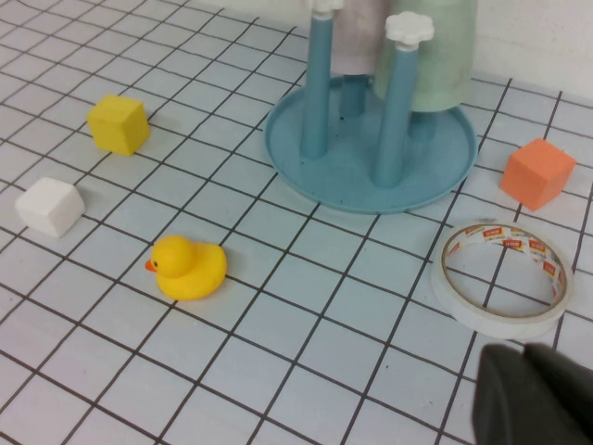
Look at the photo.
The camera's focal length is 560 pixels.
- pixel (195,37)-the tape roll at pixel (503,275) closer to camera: tape roll at pixel (503,275)
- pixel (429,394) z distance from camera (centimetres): 30.7
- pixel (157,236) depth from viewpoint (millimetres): 381
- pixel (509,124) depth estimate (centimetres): 44.4
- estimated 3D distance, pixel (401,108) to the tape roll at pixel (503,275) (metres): 0.124
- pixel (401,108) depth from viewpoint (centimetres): 35.2
